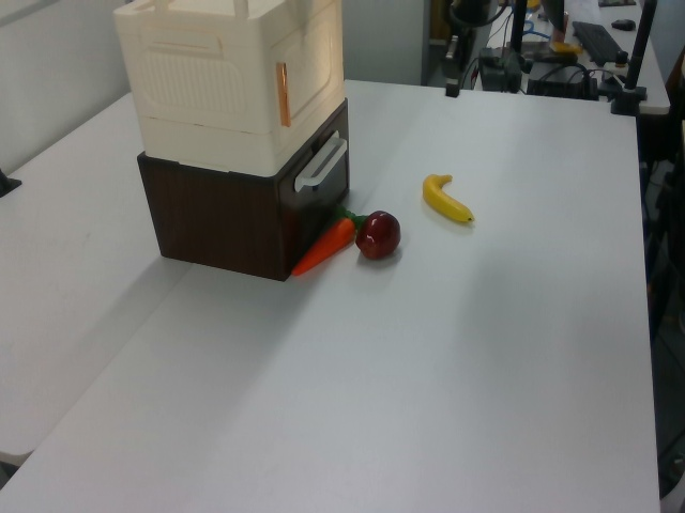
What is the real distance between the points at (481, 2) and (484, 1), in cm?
0.6
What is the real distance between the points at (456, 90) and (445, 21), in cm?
12.3
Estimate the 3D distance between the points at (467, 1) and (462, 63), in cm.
10.5
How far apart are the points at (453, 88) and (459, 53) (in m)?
0.07
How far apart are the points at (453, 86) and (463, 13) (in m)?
0.13
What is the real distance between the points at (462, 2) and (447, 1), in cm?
2.3
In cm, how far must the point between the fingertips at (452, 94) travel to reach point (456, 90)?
1.5
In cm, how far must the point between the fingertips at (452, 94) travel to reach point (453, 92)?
1.8
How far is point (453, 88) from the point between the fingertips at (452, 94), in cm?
2.3
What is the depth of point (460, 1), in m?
0.95
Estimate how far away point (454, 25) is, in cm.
97.3
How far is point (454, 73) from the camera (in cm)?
102.7
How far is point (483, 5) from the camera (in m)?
0.95
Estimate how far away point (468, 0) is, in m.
0.94
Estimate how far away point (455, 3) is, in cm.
95.4
